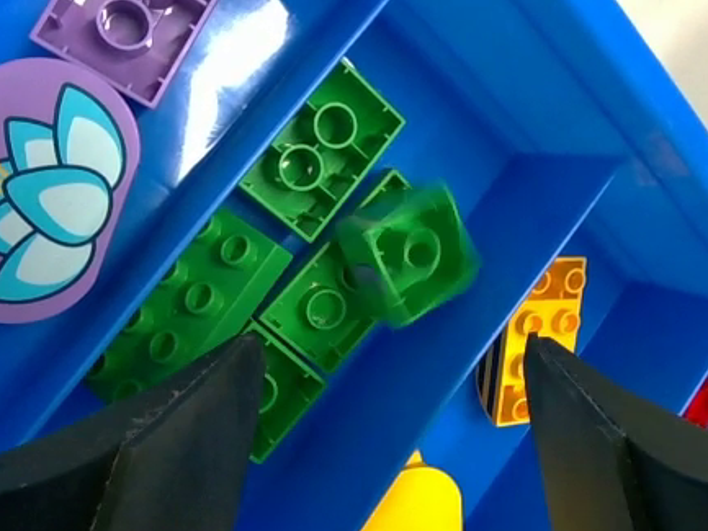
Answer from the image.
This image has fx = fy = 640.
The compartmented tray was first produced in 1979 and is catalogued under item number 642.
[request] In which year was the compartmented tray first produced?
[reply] In 1979
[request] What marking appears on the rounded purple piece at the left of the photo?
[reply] Blue and white petal or feather shapes
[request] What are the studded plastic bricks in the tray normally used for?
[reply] Building toy structures
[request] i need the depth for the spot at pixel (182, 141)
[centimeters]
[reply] Roughly 19.3 cm.
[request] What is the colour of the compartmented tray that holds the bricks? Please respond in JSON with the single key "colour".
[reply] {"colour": "blue"}
